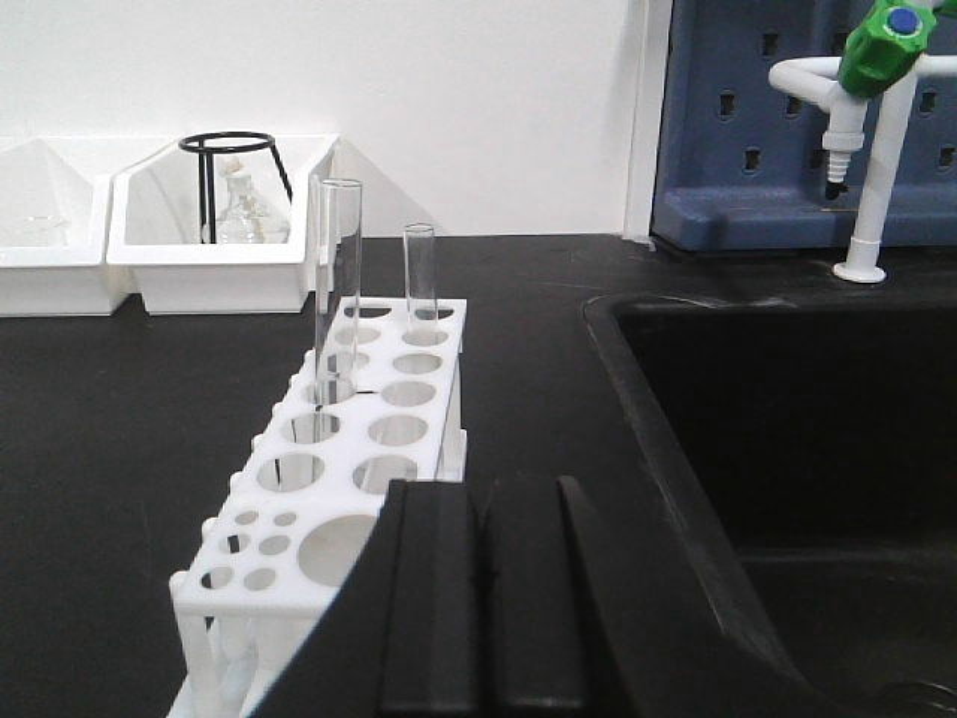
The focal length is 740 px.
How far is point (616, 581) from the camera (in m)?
0.09
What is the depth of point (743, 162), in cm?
77.8
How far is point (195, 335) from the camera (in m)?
0.59
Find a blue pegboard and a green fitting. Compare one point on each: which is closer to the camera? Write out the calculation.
Blue pegboard: at (742, 165), depth: about 77.8 cm
Green fitting: at (888, 41), depth: about 42.5 cm
Comparison: 42.5 < 77.8
Answer: green fitting
